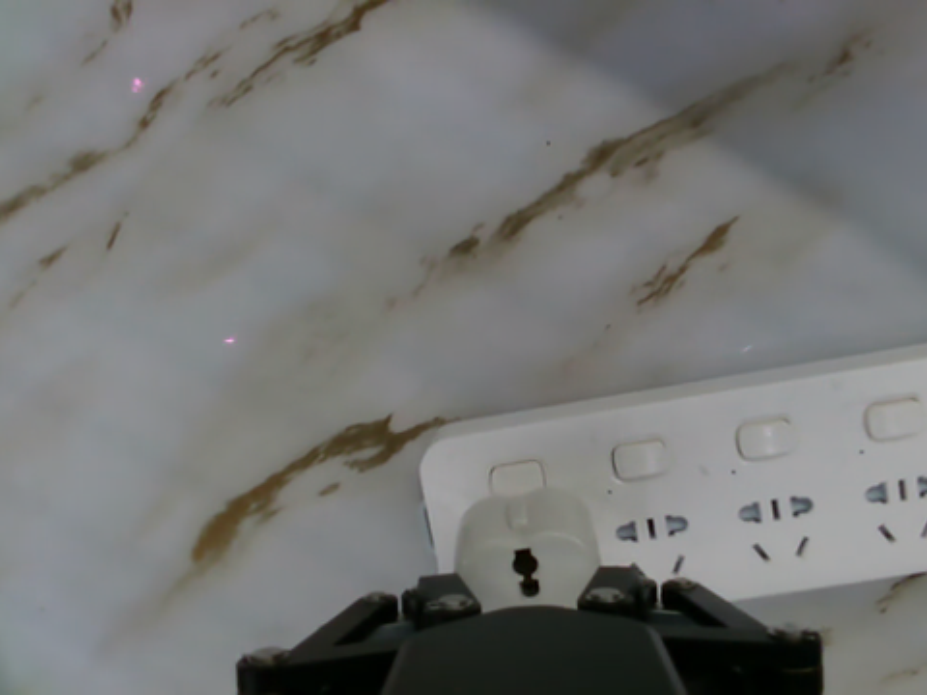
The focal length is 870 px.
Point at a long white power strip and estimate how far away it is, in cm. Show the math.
Position in the image: (850, 470)
Edges: (722, 378), (758, 595)
Apparent size = sqrt((758 - 722)^2 + (595 - 378)^2) = 220 px
Actual size ≈ 7.6 cm
Distance from the camera = focal length * actual size / apparent size = 870 * 7.6 / 220 = 30.1 cm
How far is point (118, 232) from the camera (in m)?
0.32
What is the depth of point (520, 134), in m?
0.31
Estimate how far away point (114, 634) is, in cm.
33.9
